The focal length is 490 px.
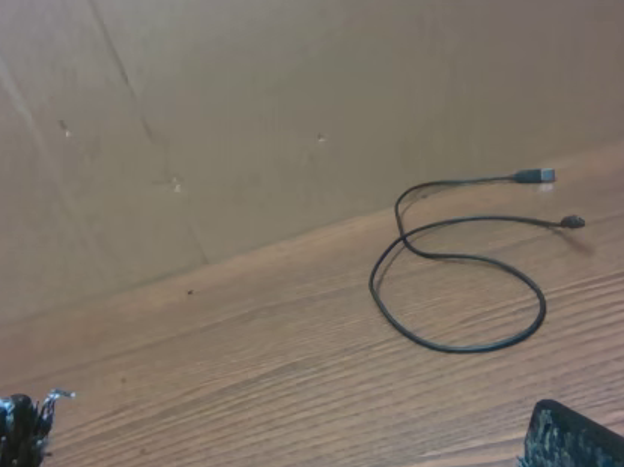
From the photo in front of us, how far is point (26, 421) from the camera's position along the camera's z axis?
0.269ft

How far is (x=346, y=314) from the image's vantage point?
1.476 ft

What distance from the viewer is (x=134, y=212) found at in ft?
2.072

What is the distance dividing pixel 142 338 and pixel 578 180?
0.504m

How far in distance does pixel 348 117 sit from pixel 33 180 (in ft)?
1.337

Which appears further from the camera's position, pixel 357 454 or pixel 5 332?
pixel 5 332

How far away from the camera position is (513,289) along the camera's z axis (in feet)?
1.340

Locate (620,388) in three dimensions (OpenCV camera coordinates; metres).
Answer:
(0.184, 0.093, 0.294)

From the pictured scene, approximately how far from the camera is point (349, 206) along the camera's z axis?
634 mm

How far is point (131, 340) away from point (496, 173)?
48.2 cm

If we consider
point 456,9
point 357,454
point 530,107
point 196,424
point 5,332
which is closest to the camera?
point 357,454

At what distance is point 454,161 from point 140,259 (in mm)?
432

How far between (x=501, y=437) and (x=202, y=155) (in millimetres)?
457

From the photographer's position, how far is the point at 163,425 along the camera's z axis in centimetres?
39.1

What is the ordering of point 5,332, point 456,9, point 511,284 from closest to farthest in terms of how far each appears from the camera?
point 511,284
point 456,9
point 5,332

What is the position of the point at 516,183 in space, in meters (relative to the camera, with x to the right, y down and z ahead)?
(0.236, -0.057, 0.574)

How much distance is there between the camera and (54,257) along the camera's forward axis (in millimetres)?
655

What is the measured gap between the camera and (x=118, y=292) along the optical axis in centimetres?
67.0

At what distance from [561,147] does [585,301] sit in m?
0.304

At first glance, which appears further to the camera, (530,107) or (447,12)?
(530,107)

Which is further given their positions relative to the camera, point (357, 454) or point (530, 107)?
point (530, 107)

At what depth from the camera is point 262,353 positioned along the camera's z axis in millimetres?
438

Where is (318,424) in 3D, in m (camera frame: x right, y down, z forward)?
(0.004, 0.135, 0.343)
